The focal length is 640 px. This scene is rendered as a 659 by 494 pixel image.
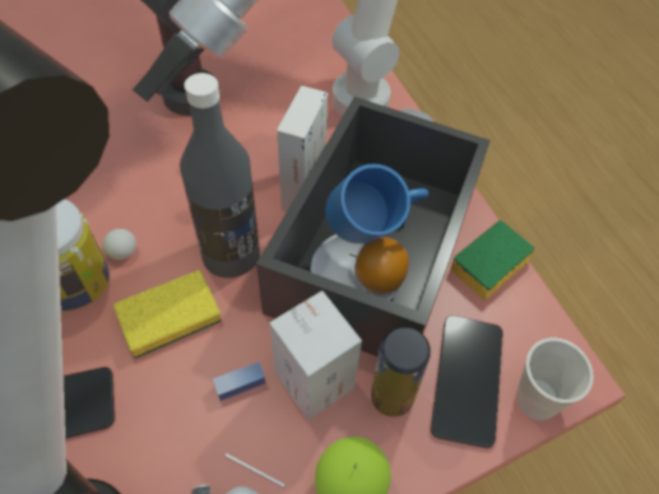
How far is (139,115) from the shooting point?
3.317 feet

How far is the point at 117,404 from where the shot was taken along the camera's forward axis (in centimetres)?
76.1

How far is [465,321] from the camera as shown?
814mm

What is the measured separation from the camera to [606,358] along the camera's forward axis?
1.521 metres

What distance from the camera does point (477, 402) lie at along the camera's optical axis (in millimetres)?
755

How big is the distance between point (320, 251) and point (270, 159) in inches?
7.94

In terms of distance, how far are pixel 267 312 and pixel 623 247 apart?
4.156ft

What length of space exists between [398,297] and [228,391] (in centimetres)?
24.1

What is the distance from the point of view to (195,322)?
792 mm

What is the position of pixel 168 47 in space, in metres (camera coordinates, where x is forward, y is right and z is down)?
(0.712, -0.176, -0.220)

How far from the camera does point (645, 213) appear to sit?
5.821ft

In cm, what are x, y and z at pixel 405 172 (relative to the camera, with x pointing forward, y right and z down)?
(94.3, 11.5, -11.2)

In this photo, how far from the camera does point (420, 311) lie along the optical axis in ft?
2.282

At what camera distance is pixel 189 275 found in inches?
32.53

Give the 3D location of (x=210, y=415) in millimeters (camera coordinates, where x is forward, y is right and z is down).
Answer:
(754, -132, 190)
